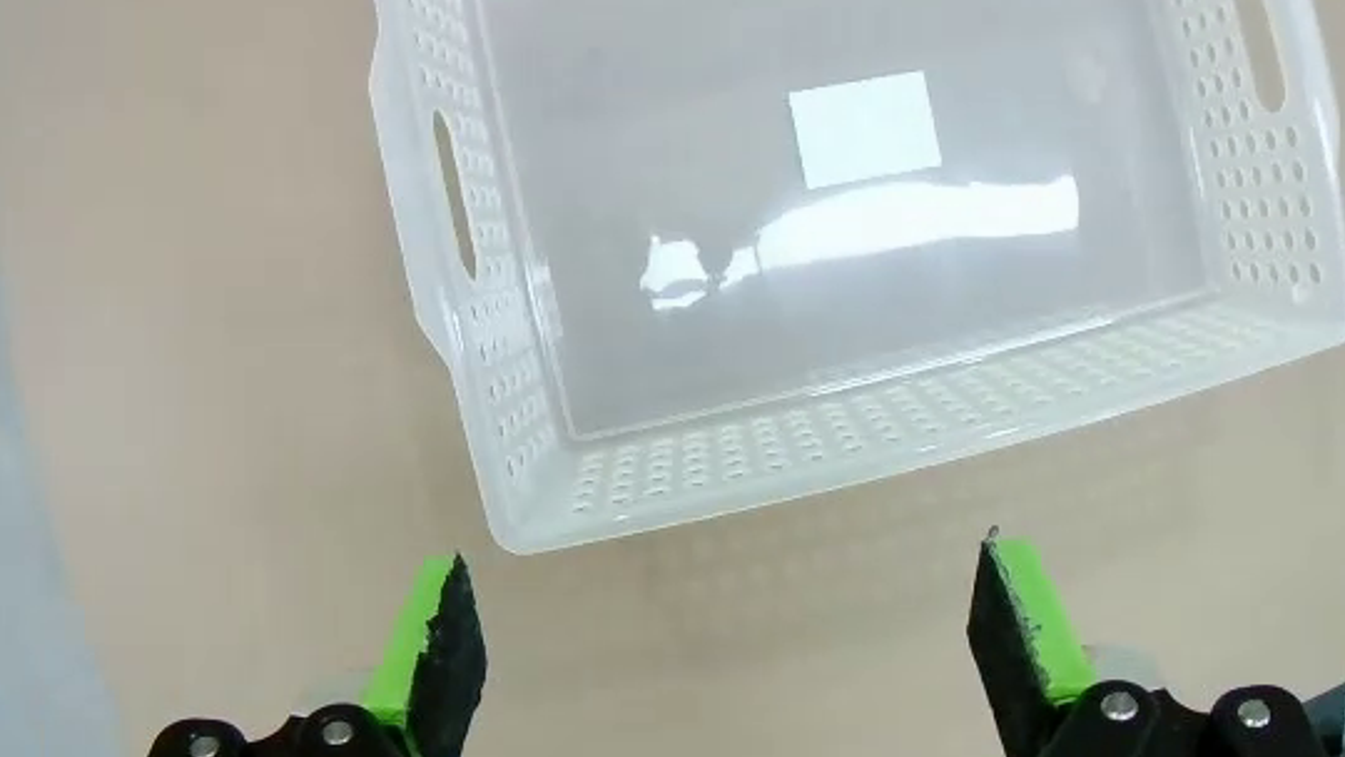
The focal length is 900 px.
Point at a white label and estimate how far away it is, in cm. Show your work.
Position in the image: (865, 135)
Endpoints: (798, 142), (933, 117)
Apparent size = √((933 − 798)² + (142 − 117)²) = 137 px
Physical size ≈ 5.1 cm
Depth = focal length × physical size ÷ apparent size = 900 × 5.1 ÷ 137 = 33.5 cm
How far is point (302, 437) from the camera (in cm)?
32.3
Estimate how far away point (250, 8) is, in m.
0.311
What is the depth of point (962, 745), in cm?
33.2
